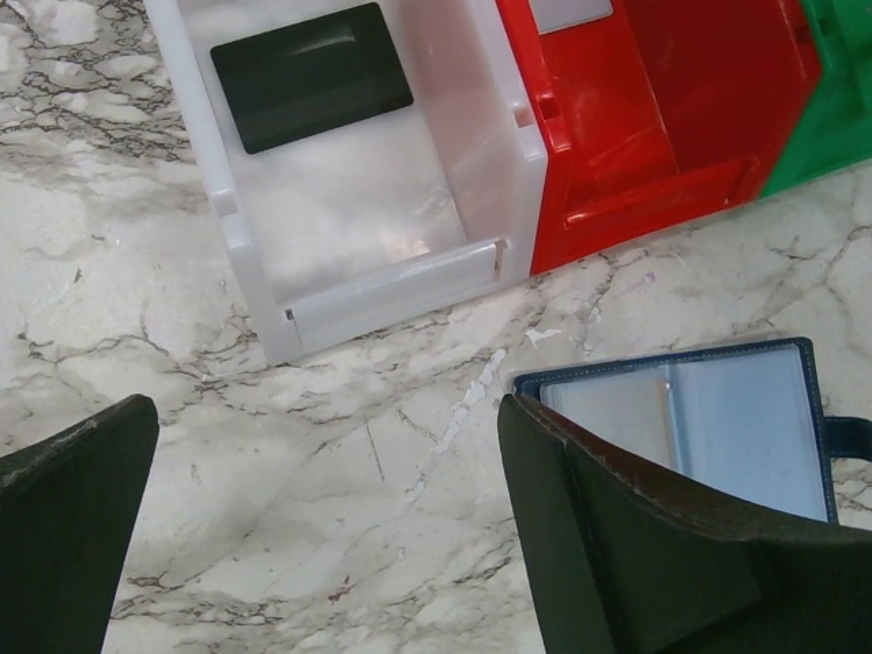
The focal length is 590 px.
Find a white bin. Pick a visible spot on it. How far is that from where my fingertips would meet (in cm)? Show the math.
Where the fingertips would meet: pixel (329, 409), depth: about 14.9 cm
White bin: pixel (379, 214), depth: about 28.2 cm
Ahead = object depth - fingertip depth = 28.2 - 14.9 = 13.3 cm
Right of the fingertips: about 1.7 cm
Down from the fingertips: about -7.6 cm
Distance = sqrt(ahead^2 + right^2 + down^2) = sqrt(13.3^2 + 1.7^2 + (-7.6)^2) = 15.4 cm
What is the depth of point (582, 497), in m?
0.098
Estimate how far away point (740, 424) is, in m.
0.291
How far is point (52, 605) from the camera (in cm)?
9.6
